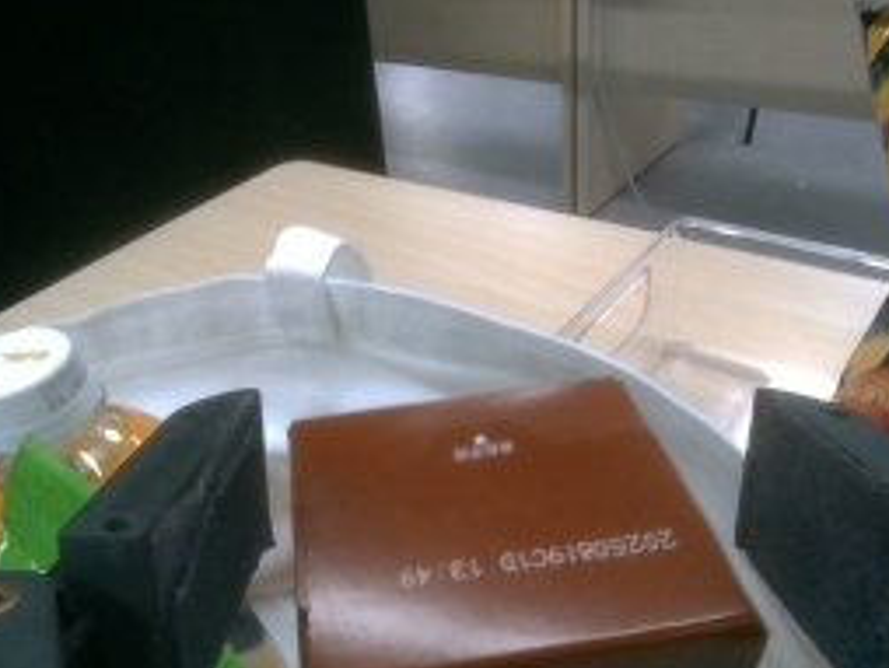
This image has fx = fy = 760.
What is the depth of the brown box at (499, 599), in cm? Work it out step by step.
True span ≈ 5.1 cm
Edges: (302, 609), (739, 587)
Apparent span = √((739 − 302)² + (609 − 587)²) = 438 px
Distance = focal length × true span / apparent span = 760 × 5.1 / 438 = 8.8 cm
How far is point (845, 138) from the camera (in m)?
2.101
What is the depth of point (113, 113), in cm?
132.8
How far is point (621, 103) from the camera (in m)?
1.766
